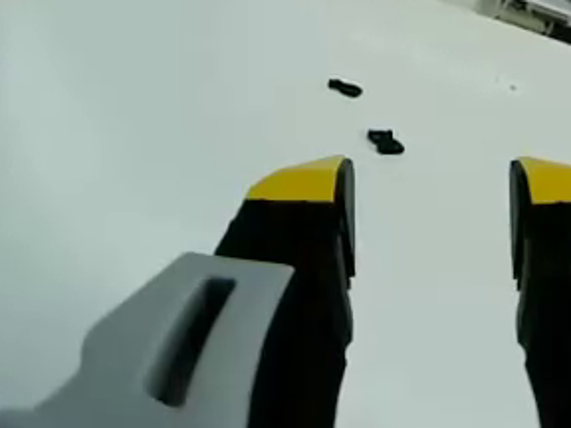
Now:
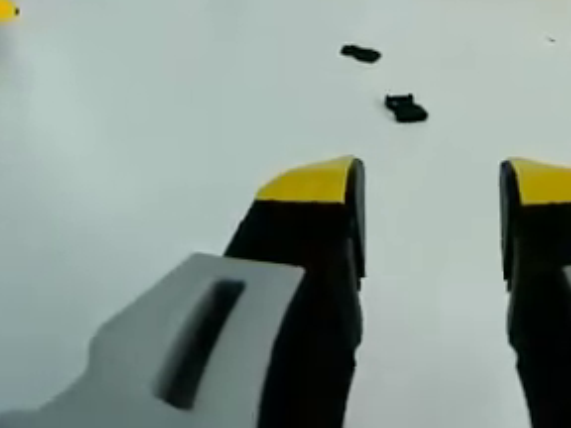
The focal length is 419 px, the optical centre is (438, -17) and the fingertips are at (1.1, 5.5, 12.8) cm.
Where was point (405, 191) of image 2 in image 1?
[388, 211]
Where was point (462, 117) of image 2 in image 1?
[439, 153]
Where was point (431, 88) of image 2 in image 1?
[407, 125]
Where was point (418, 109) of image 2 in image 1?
[396, 144]
